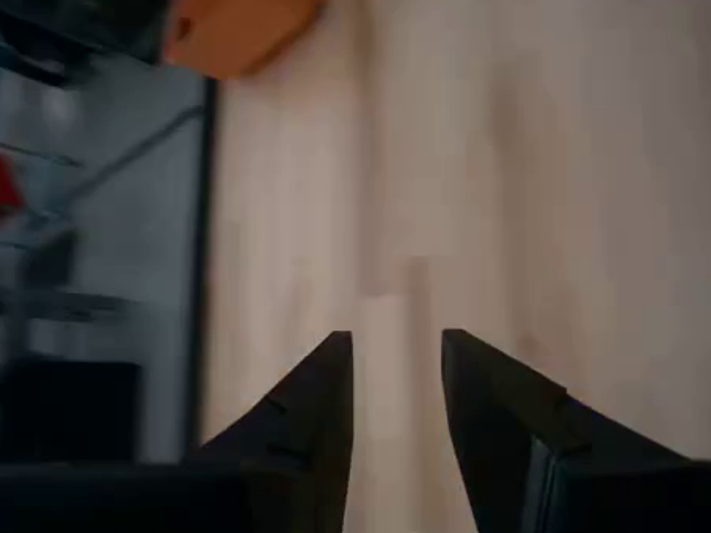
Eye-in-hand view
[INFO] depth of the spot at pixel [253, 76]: 619 mm
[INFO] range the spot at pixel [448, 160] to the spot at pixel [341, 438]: 342 mm
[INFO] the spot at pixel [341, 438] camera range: 82 mm
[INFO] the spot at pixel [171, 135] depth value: 2660 mm
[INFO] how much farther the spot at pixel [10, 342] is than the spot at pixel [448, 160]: 1842 mm
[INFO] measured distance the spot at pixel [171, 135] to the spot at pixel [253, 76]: 2257 mm
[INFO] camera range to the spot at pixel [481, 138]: 379 mm
